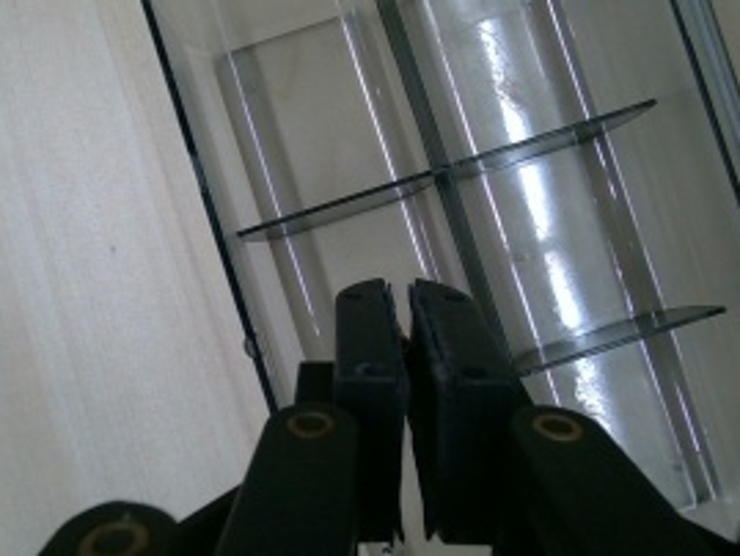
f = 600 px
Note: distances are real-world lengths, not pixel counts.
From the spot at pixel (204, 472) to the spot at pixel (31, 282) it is 81 millimeters.
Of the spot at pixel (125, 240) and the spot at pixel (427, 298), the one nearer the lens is the spot at pixel (427, 298).
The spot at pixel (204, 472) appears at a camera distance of 183 millimeters.
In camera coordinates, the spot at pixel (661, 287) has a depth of 188 millimeters.
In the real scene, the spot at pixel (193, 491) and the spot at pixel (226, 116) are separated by 117 millimeters, point to point.
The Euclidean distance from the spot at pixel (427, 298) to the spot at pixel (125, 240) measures 123 millimeters.
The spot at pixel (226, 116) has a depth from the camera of 185 millimeters.
